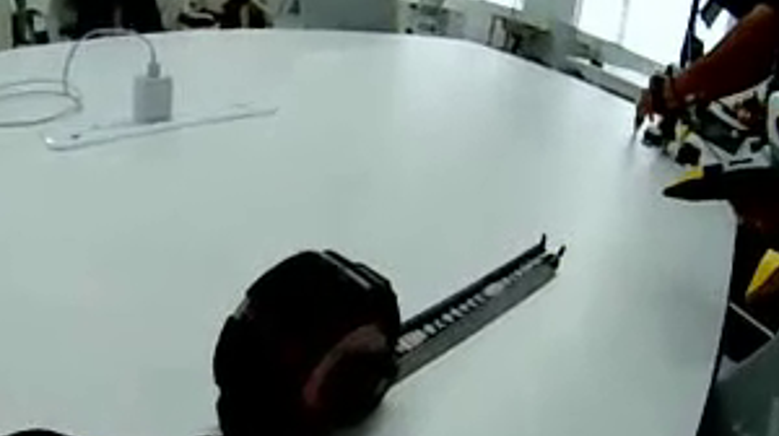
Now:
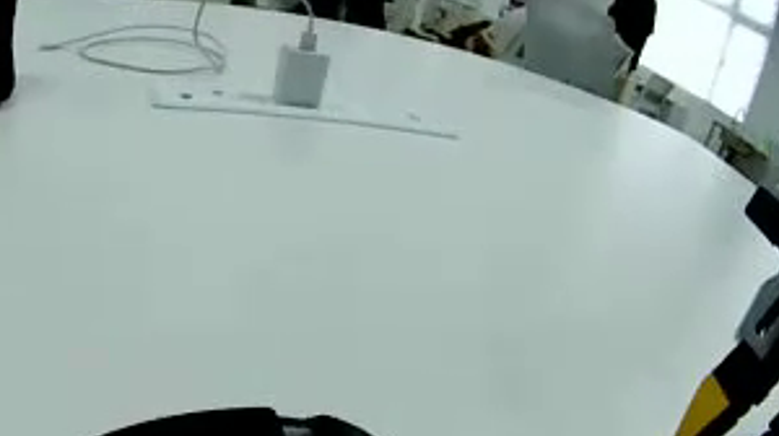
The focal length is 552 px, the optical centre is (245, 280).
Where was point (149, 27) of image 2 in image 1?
[11, 85]
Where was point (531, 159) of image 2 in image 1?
[341, 110]
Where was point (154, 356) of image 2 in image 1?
[184, 298]
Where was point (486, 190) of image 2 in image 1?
[319, 144]
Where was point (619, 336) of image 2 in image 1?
[444, 211]
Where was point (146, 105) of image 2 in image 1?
[46, 152]
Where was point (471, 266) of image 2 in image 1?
[331, 196]
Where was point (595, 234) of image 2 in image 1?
[407, 151]
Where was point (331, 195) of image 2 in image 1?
[222, 178]
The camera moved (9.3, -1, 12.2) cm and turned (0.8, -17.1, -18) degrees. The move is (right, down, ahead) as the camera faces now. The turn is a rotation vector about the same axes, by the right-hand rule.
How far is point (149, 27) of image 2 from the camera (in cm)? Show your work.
In image 1: (11, 85)
Lens distortion: too large to triangulate
Estimated depth ≈ 65.1 cm
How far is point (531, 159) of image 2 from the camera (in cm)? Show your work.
In image 1: (341, 110)
Lens distortion: too large to triangulate
Estimated depth ≈ 49.9 cm
